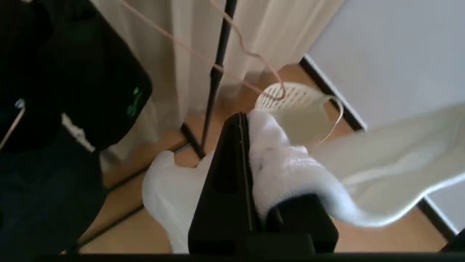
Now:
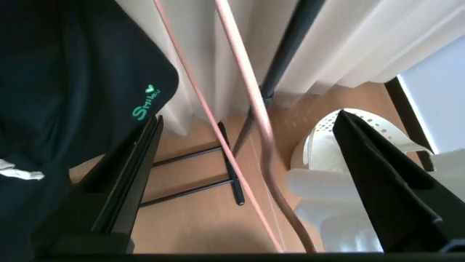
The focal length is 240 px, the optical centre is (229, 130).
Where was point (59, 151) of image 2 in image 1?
[96, 137]
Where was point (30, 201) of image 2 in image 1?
[87, 172]
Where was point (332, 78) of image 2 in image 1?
[259, 67]
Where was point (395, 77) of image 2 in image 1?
[304, 56]
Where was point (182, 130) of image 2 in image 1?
[153, 137]
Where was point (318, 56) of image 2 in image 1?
[243, 50]
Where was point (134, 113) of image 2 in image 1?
[128, 112]
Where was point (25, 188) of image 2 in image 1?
[85, 161]
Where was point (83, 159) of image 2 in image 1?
[105, 147]
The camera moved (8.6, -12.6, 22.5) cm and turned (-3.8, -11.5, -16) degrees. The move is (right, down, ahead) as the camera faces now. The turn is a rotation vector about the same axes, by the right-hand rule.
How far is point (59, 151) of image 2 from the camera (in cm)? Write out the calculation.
In image 1: (96, 137)
Lens distortion: small
Without the rotation = (96, 137) rotated by (3.8, 11.5, 16) degrees = (157, 94)
Shift in x = 157 - 59 = 98 px
Pixels from centre = 157 - 229 = -72 px
Depth = (focal length * move right - pixels from centre * move ahead) / shift = (240 * 8.6 - (-72) * 22.5) / 98 = (2064 - (-1620)) / 98 = 3684 / 98 = 37.6 cm
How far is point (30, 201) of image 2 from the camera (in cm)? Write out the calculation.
In image 1: (87, 172)
Lens distortion: small
Without the rotation = (87, 172) rotated by (3.8, 11.5, 16) degrees = (143, 122)
Shift in x = 143 - 30 = 113 px
Pixels from centre = 143 - 229 = -86 px
Depth = (focal length * move right - pixels from centre * move ahead) / shift = (240 * 8.6 - (-86) * 22.5) / 113 = (2064 - (-1935)) / 113 = 3999 / 113 = 35.4 cm
